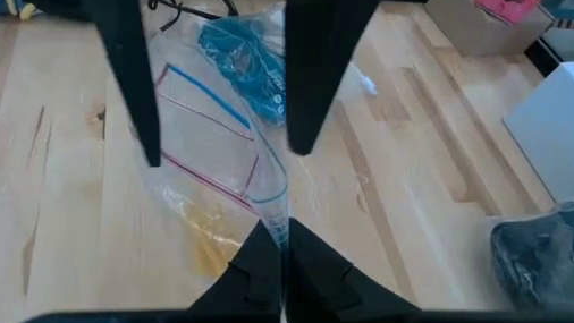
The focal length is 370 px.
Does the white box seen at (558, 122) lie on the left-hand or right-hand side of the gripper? right
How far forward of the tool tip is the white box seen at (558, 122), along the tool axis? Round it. 25 centimetres
